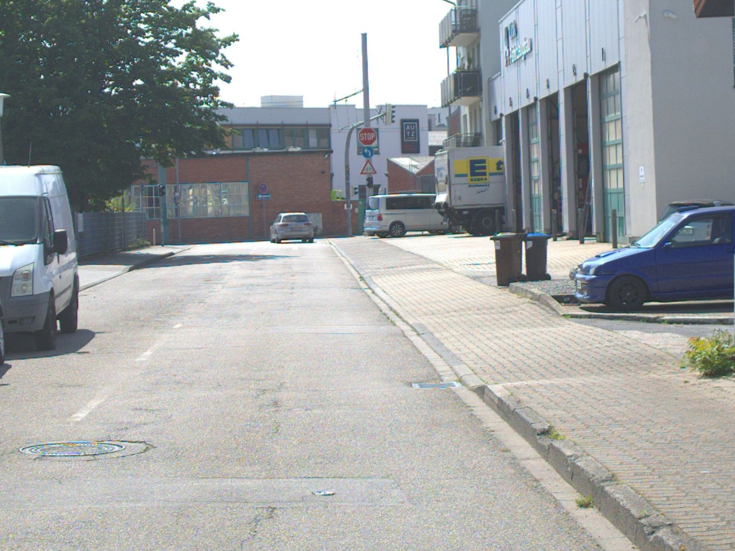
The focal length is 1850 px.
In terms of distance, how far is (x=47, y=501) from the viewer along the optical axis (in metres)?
10.1

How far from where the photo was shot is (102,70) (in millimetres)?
65894

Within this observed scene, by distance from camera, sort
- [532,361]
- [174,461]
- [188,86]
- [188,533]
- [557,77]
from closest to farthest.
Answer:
[188,533]
[174,461]
[532,361]
[557,77]
[188,86]

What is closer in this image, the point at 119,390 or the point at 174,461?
the point at 174,461

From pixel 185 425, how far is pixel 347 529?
489 cm

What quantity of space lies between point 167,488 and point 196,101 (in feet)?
182

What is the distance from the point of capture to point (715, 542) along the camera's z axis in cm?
787

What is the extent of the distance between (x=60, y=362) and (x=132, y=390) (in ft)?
13.4

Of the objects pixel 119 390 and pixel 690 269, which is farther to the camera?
pixel 690 269

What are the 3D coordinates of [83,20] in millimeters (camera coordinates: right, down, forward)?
(-9892, -8838, 64055)

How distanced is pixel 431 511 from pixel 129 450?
3.08 m

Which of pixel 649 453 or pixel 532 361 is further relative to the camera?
pixel 532 361

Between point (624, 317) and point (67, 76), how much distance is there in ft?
147

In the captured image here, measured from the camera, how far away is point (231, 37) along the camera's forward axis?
67.5 m

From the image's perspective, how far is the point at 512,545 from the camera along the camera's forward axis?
341 inches

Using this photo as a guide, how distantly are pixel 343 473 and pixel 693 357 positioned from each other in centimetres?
767

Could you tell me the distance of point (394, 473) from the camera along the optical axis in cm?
1129

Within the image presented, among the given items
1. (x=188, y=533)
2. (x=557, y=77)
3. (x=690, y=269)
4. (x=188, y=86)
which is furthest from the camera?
(x=188, y=86)

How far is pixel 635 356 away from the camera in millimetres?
18647

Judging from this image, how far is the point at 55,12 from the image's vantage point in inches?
2549

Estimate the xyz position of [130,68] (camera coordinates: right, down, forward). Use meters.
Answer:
(-8.47, -7.37, 65.68)

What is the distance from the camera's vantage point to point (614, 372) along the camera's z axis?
17.3 metres

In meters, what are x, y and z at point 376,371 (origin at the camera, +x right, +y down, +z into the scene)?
(0.09, 0.97, 18.74)
